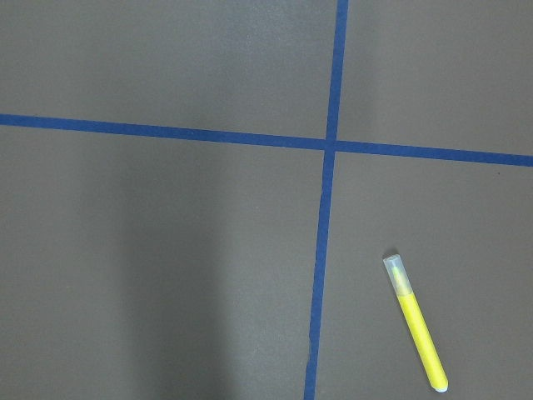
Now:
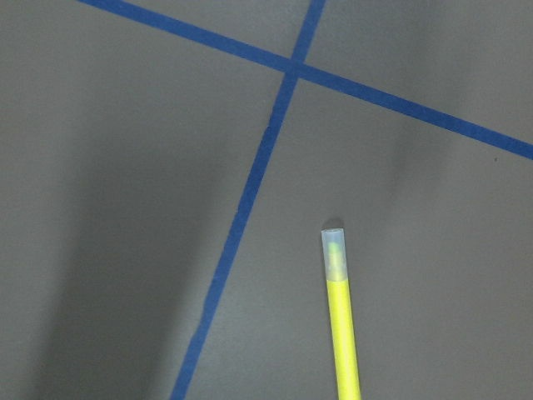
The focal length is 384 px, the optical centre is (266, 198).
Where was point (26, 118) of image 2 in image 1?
[146, 233]
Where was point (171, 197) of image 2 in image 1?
[264, 263]
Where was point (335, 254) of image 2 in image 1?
[398, 275]
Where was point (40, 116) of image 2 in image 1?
[156, 229]
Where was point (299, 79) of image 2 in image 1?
[336, 152]
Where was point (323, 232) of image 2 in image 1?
[385, 261]
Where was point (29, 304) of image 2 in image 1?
[179, 370]
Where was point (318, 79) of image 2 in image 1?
[350, 149]
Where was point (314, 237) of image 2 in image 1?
[378, 266]
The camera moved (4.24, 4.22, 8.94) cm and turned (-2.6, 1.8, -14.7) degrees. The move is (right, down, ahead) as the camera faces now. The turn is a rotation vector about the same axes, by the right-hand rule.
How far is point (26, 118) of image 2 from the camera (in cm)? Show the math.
Same point in image 1: (146, 233)
Lens distortion: small
With the camera's turn undone = (146, 233) rotated by (2.6, -1.8, 14.7) degrees = (130, 183)
Shift in x = 130 - 26 = 104 px
Pixels from centre = 130 - 266 = -136 px
Depth = (focal length · move right - pixels from centre · move ahead) / shift = (384 · 4.24 - (-136) · 8.94) / 104 = (1628.16 - (-1215.84)) / 104 = 2844 / 104 = 27.3 cm
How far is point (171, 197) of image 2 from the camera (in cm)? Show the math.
Same point in image 1: (264, 263)
Lens distortion: small
With the camera's turn undone = (264, 263) rotated by (2.6, -1.8, 14.7) degrees = (238, 241)
Shift in x = 238 - 171 = 67 px
Pixels from centre = 238 - 266 = -28 px
Depth = (focal length · move right - pixels from centre · move ahead) / shift = (384 · 4.24 - (-28) · 8.94) / 67 = (1628.16 - (-250.32)) / 67 = 1878.48 / 67 = 28.0 cm
